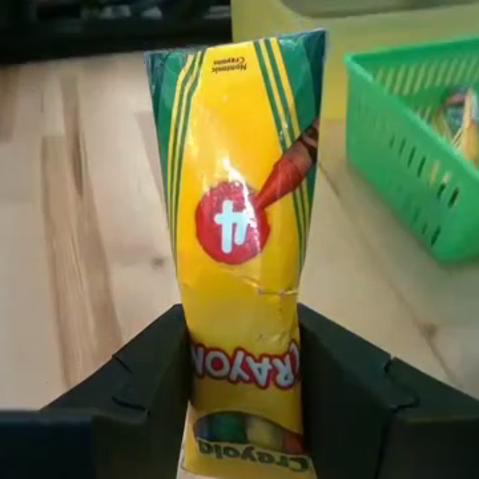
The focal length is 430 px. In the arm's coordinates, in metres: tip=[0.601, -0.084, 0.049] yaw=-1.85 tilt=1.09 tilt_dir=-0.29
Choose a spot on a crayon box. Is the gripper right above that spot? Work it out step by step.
Crayon box: at (240, 228)
Going straight down, the gripper lands at: (240, 318)
Offset right in the image ≈ -0.003 m
Offset up in the image ≈ -0.003 m
Image right, in the arm's axes = (cos(yaw), sin(yaw)) = (cos(-1.85), sin(-1.85)) = (-0.276, -0.961)
Image up, in the arm's axes = (-sin(yaw), cos(yaw)) = (0.961, -0.276)
Move = offset right · image right + offset up · image up = -0.003 · (-0.276, -0.961) + (-0.003) · (0.961, -0.276) = (-0.002, 0.004) m
Goal = tip + move = (0.601, -0.084) + (-0.002, 0.004) = (0.599, -0.080) m
Length of the move = √((-0.002)² + 0.004²) = 0.004 m
Lined up (within 0.02 m)? 0.004 < 0.02, so yes
